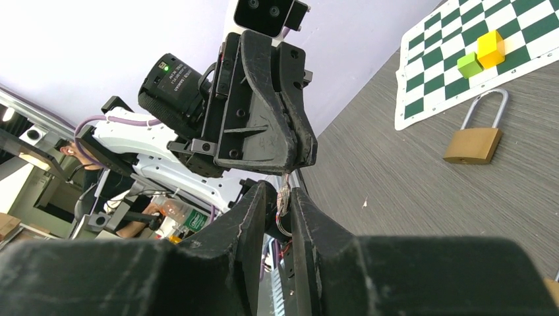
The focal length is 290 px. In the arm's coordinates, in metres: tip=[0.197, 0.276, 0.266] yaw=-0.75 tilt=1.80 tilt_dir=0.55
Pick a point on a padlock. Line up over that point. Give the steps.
Padlock: pixel (474, 141)
Going straight down, the gripper lands: below the image
Gap right in the image ≈ 0.112 m
Gap up in the image ≈ 0.196 m
Image right, in the arm's axes = (cos(yaw), sin(yaw)) = (cos(-0.75), sin(-0.75)) = (0.732, -0.682)
Image up, in the arm's axes = (-sin(yaw), cos(yaw)) = (0.682, 0.732)
Move = gap right × image right + gap up × image up = 0.112 × (0.732, -0.682) + 0.196 × (0.682, 0.732) = (0.216, 0.067) m
Goal = tip + move = (0.197, 0.276) + (0.216, 0.067) = (0.413, 0.343) m
Distance to move = √(0.216² + 0.067²) = 0.226 m
Lined up already (within 0.02 m)? 0.226 ≥ 0.02, so no
